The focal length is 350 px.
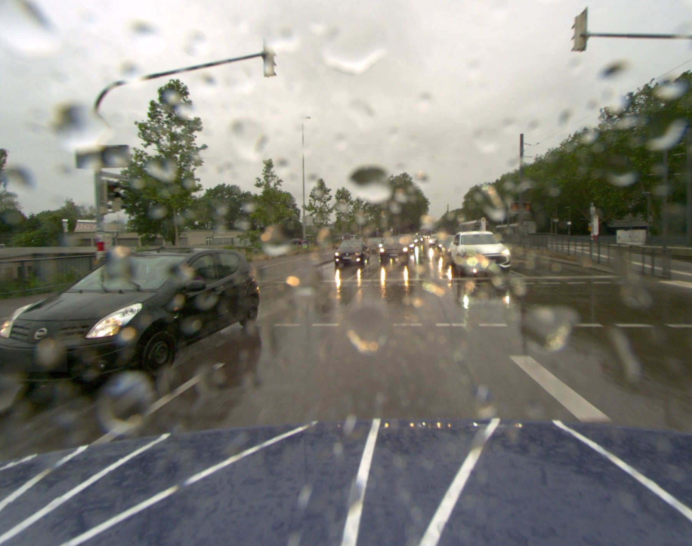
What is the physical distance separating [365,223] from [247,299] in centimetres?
5877

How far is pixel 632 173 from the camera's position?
37.3 m

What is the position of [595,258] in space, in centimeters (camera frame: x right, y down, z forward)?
(1058, -61, 1400)

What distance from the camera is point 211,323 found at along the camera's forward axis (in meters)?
5.15

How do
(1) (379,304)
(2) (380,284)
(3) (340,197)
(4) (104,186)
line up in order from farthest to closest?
(3) (340,197), (2) (380,284), (4) (104,186), (1) (379,304)

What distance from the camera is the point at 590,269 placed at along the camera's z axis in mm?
13292

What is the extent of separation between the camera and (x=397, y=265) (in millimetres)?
21748

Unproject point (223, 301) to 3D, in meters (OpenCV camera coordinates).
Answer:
(-1.83, 0.40, 5.59)

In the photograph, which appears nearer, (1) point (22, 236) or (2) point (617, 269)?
(2) point (617, 269)

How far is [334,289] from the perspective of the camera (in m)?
11.6

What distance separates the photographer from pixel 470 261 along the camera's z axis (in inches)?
485

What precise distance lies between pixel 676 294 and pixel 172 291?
1148 cm

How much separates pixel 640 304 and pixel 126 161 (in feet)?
53.4

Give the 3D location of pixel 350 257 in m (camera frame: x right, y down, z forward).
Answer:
(0.32, -0.85, 19.10)

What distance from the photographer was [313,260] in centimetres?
2315

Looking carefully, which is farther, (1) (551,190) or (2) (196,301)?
(1) (551,190)

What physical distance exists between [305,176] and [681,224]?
68.6 m

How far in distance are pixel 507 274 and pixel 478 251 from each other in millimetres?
1377

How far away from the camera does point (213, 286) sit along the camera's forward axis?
647 cm

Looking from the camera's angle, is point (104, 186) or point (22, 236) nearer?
point (104, 186)

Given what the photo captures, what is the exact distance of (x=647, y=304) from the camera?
10.8m

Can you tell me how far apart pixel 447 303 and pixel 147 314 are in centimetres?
654

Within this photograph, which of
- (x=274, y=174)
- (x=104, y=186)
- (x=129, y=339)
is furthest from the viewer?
(x=274, y=174)
